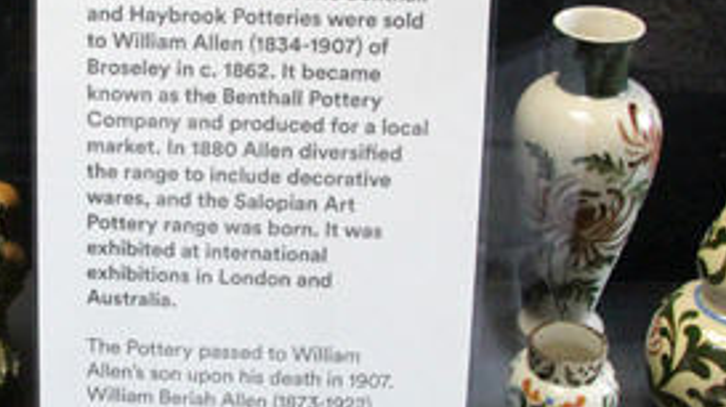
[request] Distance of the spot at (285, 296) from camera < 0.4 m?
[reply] No.
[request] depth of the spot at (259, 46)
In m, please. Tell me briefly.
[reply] The depth is 0.988 m.
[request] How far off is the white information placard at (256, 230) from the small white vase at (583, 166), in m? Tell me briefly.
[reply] I get 0.357 m.
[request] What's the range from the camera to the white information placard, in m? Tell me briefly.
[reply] Its depth is about 1.015 m.
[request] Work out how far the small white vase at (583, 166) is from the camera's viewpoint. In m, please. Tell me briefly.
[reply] It's 1.291 m away.
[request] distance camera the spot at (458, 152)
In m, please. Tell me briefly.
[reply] 1.000 m, roughly.
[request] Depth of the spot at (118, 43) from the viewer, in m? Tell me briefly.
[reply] 0.998 m, roughly.
